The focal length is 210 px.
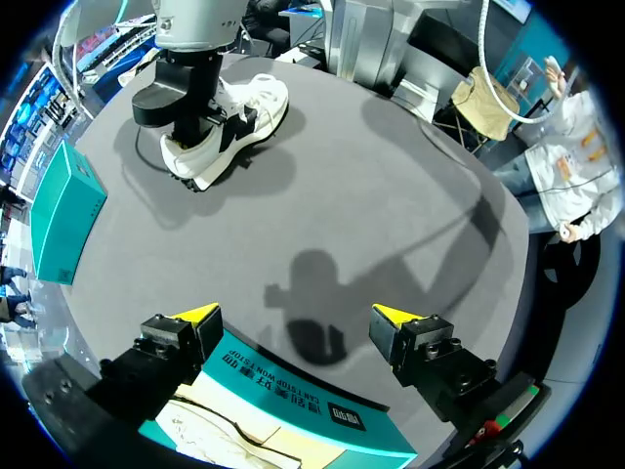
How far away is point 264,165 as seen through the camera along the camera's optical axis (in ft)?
1.171

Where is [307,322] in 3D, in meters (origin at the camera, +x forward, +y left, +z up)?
(0.292, -0.001, -0.134)

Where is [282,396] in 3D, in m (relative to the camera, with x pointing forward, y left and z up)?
(0.183, 0.027, -0.187)

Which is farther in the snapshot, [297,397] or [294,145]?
[294,145]

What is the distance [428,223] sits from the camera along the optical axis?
336 millimetres

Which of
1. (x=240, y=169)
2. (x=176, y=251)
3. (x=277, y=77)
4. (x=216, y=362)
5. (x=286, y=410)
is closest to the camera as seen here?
(x=286, y=410)

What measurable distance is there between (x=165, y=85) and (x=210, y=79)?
0.186 feet

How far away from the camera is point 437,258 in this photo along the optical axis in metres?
0.321

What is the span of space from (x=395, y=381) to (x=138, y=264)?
0.521 metres

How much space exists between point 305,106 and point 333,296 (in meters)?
0.391

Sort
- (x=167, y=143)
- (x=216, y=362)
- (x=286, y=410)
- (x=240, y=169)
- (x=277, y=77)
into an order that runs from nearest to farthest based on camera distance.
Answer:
(x=286, y=410) → (x=216, y=362) → (x=167, y=143) → (x=240, y=169) → (x=277, y=77)

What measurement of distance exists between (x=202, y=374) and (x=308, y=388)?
16.3cm

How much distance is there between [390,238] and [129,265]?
503mm

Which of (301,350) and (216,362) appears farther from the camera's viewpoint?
(301,350)

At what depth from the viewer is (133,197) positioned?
1.109 feet

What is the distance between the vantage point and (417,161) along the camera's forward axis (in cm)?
37.0

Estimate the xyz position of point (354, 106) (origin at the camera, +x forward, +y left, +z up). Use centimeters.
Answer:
(40.3, -11.3, 29.6)

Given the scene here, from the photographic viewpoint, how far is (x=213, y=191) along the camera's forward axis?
1.126 ft

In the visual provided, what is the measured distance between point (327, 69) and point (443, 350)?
103.2 centimetres

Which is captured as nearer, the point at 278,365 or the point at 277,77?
the point at 278,365

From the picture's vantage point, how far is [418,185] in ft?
1.166

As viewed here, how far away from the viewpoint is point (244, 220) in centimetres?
33.1

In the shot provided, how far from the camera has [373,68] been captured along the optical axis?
597mm
